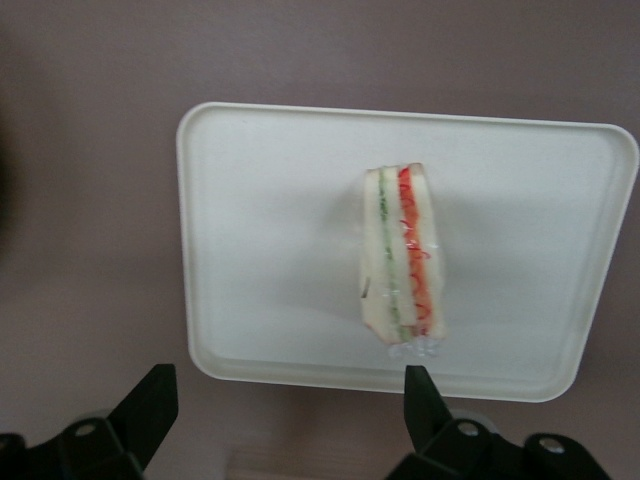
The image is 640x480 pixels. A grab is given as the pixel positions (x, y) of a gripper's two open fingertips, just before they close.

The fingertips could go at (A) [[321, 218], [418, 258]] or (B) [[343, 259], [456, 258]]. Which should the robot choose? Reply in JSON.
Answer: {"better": "B", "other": "finger_hits_object"}

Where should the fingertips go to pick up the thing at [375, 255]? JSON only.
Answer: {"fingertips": [[349, 255], [450, 252]]}

